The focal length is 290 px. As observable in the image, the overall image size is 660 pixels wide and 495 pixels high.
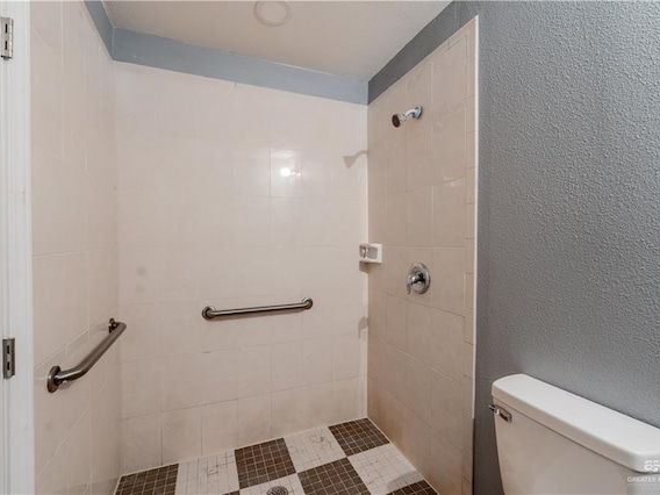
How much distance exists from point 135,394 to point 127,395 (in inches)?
1.4

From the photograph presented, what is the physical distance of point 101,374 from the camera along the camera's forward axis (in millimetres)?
1137

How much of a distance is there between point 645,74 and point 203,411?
203 cm

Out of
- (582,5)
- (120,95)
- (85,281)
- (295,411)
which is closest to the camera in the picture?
(582,5)

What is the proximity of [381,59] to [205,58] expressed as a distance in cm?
93

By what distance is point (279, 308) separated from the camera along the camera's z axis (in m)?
1.59

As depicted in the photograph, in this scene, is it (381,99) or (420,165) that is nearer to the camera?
(420,165)

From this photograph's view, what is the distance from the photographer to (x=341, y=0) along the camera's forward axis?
1202 mm

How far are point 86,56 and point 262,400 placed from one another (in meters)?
1.71

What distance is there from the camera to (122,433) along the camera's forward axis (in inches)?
54.3

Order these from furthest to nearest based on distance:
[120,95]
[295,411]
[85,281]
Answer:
[295,411]
[120,95]
[85,281]

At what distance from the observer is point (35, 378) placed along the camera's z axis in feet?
2.25

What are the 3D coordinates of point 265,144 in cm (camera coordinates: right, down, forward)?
(-35, -56, 159)

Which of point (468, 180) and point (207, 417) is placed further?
point (207, 417)

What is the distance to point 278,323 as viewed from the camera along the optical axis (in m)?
1.64

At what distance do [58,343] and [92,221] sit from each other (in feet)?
1.49

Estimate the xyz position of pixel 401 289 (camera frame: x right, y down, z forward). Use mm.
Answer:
(371, 223, 1548)

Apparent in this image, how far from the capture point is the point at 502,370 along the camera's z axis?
1.04m

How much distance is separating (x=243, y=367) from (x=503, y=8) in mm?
1897

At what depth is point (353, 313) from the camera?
1816 millimetres

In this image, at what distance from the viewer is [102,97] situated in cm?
119

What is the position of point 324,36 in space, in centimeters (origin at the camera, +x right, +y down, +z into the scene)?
(-3, -102, 142)

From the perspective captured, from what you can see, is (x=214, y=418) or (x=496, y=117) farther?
(x=214, y=418)
